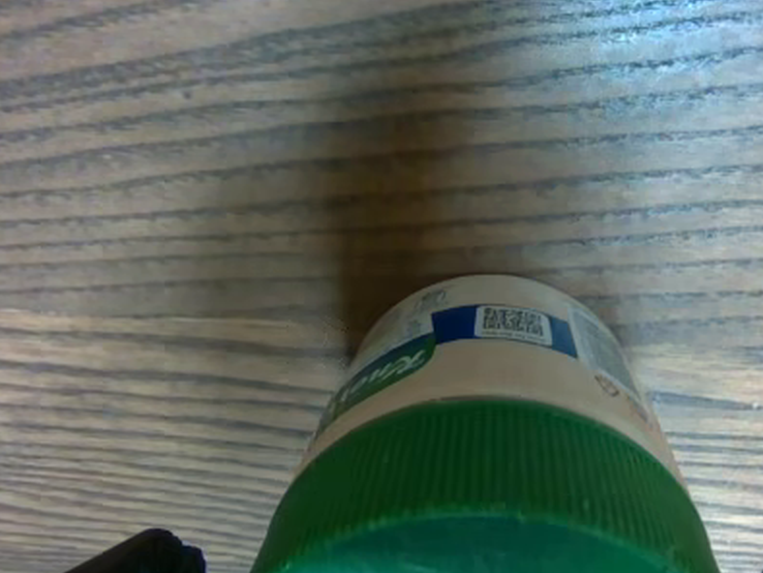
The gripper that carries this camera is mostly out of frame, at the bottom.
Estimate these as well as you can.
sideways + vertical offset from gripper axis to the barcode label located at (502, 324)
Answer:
Right by 0.5 cm and up by 2.7 cm
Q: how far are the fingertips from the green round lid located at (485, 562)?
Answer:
~2.9 cm
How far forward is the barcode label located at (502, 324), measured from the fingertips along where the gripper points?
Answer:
~3.1 cm
